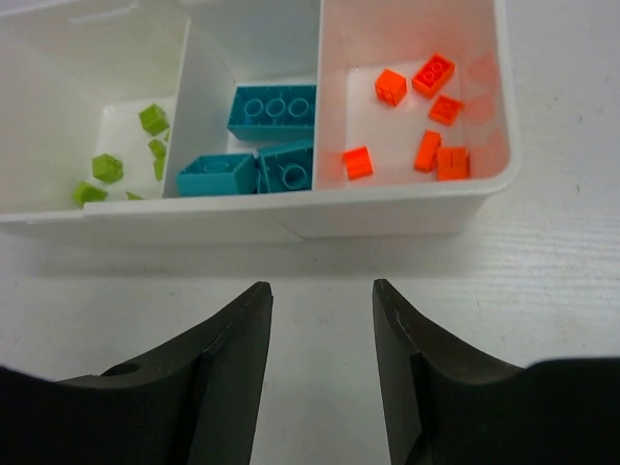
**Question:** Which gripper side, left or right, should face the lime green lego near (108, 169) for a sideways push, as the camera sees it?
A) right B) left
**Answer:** B

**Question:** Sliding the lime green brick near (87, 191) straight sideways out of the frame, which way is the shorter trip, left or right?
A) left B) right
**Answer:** A

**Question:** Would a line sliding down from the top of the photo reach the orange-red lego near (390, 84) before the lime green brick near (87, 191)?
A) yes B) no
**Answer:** A

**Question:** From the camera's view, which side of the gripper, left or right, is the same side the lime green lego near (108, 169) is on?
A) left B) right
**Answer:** A

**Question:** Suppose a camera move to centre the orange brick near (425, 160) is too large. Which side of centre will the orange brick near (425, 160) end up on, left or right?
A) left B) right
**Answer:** A

